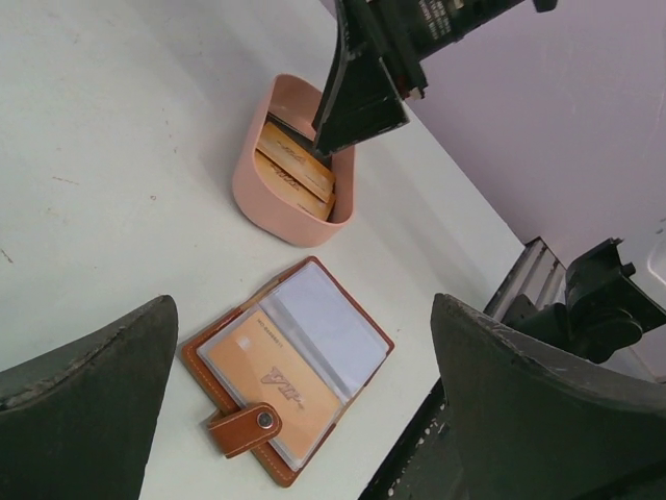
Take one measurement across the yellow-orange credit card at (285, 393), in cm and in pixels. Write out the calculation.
Real span ≈ 8.7 cm
Edges: (231, 332), (322, 435)
Span in the image = √((322 − 231)² + (435 − 332)²) = 137 px
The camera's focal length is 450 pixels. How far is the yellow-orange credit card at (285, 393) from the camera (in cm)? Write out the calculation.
Distance = focal length × real span ÷ span in the image = 450 × 8.7 ÷ 137 = 28.6 cm
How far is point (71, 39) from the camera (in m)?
0.36
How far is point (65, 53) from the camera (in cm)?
34.7
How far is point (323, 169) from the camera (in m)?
0.44
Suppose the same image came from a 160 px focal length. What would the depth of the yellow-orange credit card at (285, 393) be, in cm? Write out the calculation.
Distance = focal length × real span ÷ span in the image = 160 × 8.7 ÷ 137 = 10.2 cm
